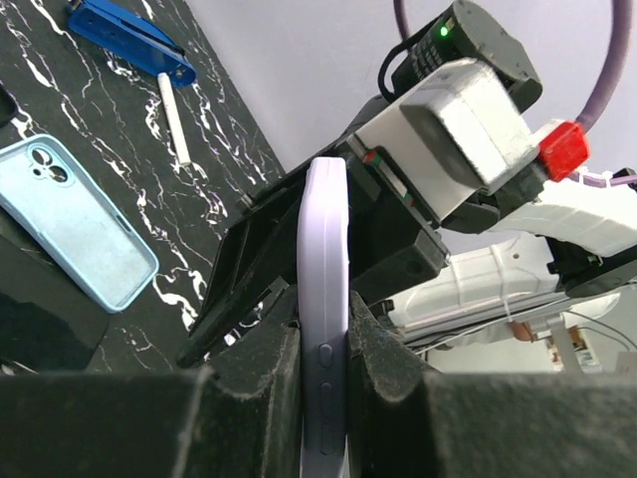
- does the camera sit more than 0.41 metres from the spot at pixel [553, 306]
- yes
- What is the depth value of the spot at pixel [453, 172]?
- ~17.1 centimetres
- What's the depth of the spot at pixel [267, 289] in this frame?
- ~19.8 centimetres
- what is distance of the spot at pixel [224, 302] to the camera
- ~20.1 centimetres
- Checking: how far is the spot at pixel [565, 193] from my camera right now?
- ~34.5 centimetres
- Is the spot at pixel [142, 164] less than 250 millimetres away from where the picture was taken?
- no
